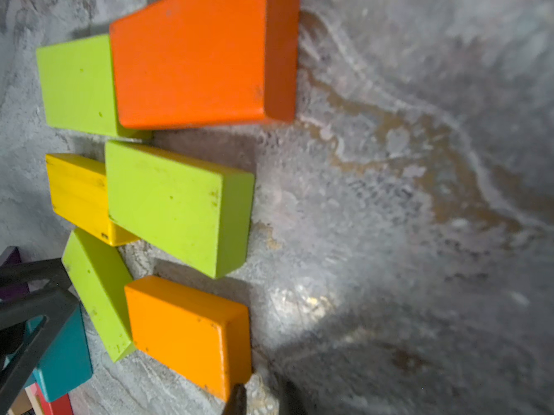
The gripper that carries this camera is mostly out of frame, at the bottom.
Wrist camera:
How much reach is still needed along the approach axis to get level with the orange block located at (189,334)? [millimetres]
9 mm
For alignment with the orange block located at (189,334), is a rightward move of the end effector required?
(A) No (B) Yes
A
